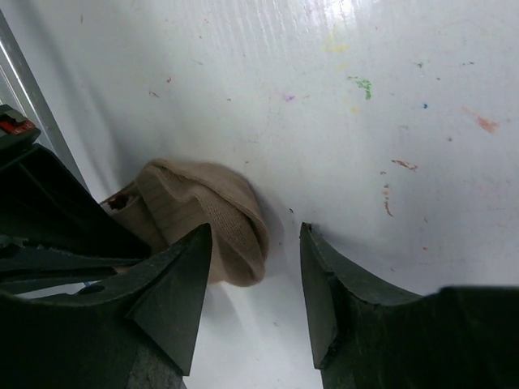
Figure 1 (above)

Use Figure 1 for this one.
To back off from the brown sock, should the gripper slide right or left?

right

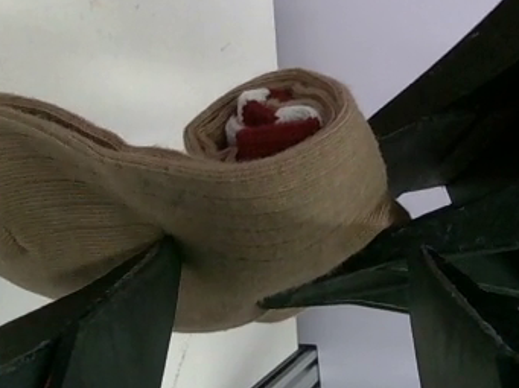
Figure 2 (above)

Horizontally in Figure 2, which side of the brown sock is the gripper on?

right

